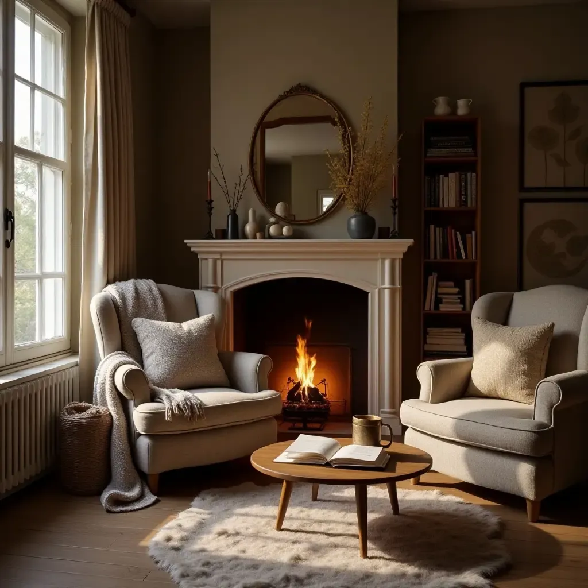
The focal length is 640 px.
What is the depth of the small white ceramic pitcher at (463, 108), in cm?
439.5
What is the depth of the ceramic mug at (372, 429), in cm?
268.4
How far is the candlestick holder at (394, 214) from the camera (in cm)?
427.7
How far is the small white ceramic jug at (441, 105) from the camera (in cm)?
441.8
